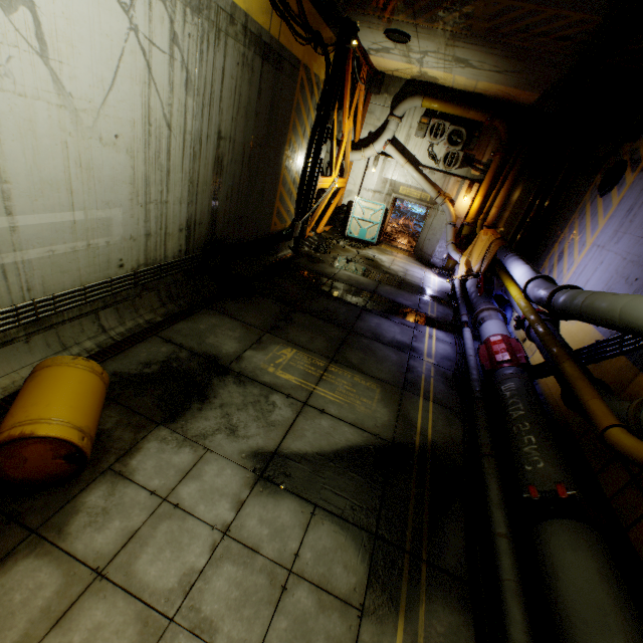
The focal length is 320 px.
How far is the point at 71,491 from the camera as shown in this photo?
129 inches

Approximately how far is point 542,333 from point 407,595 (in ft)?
16.0

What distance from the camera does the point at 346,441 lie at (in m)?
4.77

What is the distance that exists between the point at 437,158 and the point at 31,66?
15046mm

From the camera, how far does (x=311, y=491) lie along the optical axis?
3.94 metres

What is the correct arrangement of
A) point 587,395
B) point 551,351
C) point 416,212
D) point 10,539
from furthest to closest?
point 416,212 > point 551,351 > point 587,395 > point 10,539

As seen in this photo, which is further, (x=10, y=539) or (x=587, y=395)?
(x=587, y=395)

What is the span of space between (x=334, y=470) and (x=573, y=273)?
7716 millimetres

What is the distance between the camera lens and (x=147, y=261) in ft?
19.2

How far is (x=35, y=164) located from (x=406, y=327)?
311 inches

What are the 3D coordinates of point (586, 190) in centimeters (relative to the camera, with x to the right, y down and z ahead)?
(741, -367, 900)

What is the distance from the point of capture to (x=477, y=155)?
1433 cm

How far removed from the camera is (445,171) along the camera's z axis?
14953mm

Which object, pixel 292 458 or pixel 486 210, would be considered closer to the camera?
pixel 292 458

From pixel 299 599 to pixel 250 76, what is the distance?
335 inches

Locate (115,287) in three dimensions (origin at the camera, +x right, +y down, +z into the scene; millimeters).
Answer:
(-3447, -562, 5367)

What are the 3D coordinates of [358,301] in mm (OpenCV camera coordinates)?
(1091, -583, 9562)

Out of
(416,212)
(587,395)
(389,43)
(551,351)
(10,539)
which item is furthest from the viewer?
(416,212)

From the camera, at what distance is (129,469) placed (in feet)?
11.8

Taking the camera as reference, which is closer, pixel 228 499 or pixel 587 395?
pixel 228 499

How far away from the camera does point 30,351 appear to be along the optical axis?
14.5 feet

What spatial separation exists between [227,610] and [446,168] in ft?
53.2

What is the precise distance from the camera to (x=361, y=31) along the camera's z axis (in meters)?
10.4
